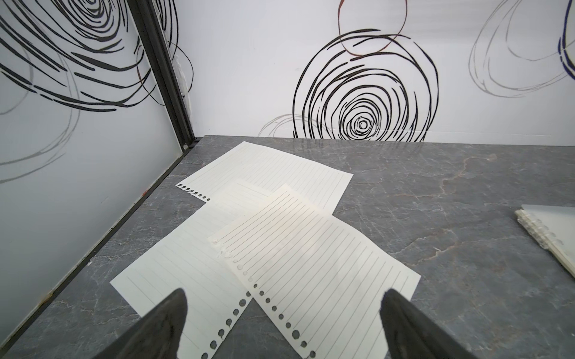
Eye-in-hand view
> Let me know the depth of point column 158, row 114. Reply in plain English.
In camera coordinates, point column 158, row 114 has a depth of 43.5 centimetres.
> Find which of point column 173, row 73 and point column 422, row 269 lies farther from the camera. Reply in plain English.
In terms of distance to the camera, between point column 173, row 73 and point column 422, row 269 the larger belongs to point column 173, row 73.
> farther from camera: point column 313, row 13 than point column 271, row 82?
No
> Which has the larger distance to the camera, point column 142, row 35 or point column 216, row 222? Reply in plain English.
Of point column 142, row 35 and point column 216, row 222, the one sitting further away is point column 142, row 35.
